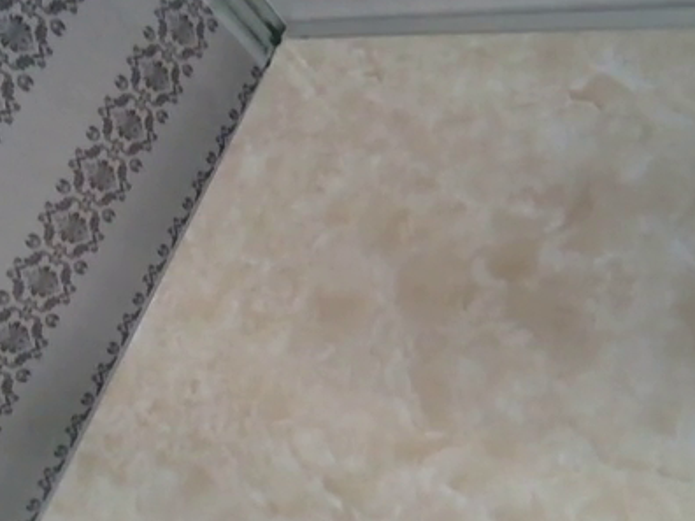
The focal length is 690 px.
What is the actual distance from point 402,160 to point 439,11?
0.165 metres

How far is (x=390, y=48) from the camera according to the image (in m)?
0.666

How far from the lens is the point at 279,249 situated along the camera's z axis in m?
0.620

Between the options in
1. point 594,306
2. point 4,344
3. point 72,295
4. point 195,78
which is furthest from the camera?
point 195,78

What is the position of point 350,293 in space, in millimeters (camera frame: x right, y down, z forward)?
(2, 28, 556)

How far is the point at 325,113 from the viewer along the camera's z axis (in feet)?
2.207

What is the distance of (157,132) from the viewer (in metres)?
0.745

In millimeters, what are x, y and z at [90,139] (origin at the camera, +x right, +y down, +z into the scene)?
(-251, -117, 689)

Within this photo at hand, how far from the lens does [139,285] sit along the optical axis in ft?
2.475

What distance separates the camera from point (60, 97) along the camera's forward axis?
66.1 cm

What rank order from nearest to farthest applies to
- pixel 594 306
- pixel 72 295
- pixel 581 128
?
1. pixel 594 306
2. pixel 581 128
3. pixel 72 295

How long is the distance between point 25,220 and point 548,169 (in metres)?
0.469

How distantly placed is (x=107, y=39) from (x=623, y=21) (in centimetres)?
46.7

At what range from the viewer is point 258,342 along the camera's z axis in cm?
58.3

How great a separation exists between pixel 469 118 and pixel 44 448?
0.527m

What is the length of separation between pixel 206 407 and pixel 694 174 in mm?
413

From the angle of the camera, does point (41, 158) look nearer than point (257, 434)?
No

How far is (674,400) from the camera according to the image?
15.45 inches

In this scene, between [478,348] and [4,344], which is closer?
[478,348]

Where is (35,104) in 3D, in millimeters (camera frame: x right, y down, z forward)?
(-283, -141, 644)

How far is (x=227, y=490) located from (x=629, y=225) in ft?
1.164

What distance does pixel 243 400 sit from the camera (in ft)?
1.847

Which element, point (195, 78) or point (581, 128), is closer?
point (581, 128)
